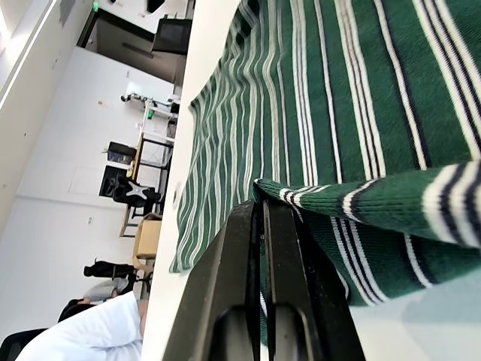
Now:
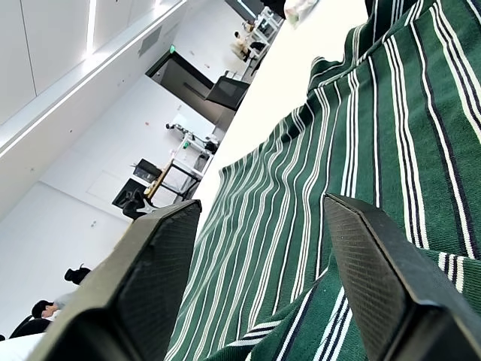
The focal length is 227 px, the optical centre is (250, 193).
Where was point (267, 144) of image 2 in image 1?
[224, 55]
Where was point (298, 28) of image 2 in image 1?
out of view
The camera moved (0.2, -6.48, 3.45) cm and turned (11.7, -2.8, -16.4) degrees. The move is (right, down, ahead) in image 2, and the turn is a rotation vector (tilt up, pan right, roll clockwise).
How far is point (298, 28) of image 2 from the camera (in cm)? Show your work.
Match in image 1: out of view, so can't triangulate
Depth by eye ≈ 74.3 cm
